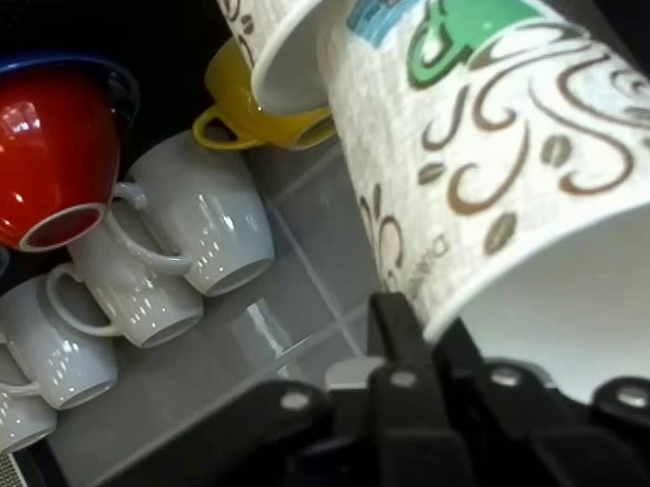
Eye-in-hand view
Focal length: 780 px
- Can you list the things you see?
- Paper cups, white mugs, a yellow cup, red and blue dishware, gripper
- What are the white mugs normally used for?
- Drinking hot beverages
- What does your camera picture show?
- Patterned paper cups are close to the black gripper, with white mugs, a yellow cup and a red dish with a blue rim behind them on a grey tiled surface.
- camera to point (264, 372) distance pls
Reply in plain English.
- Looking through the camera, point (264, 372) is about 62.8 centimeters away.
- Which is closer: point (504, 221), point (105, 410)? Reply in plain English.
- From the camera's viewpoint, the closer of point (504, 221) and point (105, 410) is point (504, 221).
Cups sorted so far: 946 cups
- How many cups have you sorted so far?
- I have sorted 946 cups so far.
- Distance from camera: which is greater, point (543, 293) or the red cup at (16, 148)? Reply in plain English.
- Between point (543, 293) and the red cup at (16, 148), the one lying at greater depth is the red cup at (16, 148).
